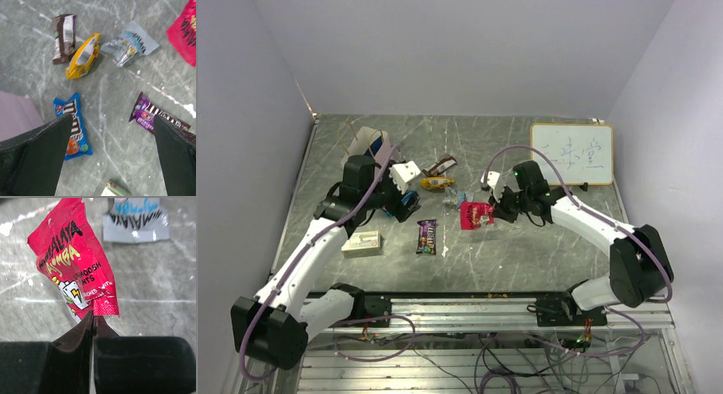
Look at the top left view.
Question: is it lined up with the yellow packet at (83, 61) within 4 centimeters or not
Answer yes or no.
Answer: no

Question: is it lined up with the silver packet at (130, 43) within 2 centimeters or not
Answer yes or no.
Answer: no

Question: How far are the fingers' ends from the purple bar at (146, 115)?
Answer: 16.1 centimeters

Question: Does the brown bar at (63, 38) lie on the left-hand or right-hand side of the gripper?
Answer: left

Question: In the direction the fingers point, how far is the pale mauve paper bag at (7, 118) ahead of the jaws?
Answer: 5.4 centimeters

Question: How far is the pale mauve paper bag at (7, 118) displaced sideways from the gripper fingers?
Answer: 17.6 centimeters left

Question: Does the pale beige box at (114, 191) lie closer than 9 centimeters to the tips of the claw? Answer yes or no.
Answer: no

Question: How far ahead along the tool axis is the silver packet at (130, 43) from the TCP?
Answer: 21.1 centimeters

